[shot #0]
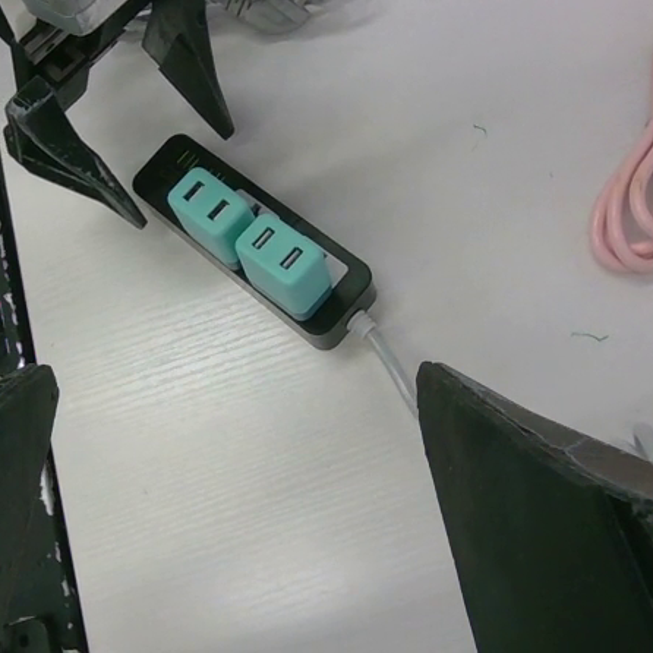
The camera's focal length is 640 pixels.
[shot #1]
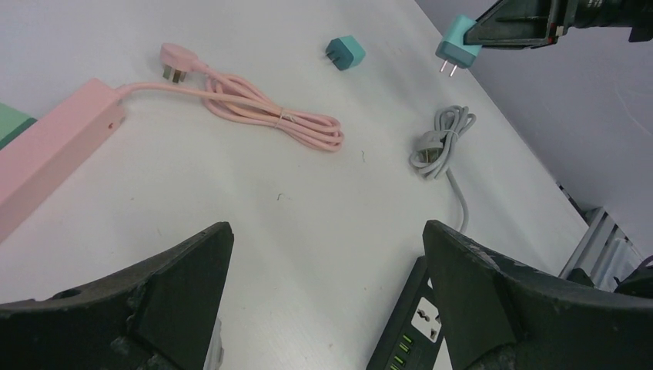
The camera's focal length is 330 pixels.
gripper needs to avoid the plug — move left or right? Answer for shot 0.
Right
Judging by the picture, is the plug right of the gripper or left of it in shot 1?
Right
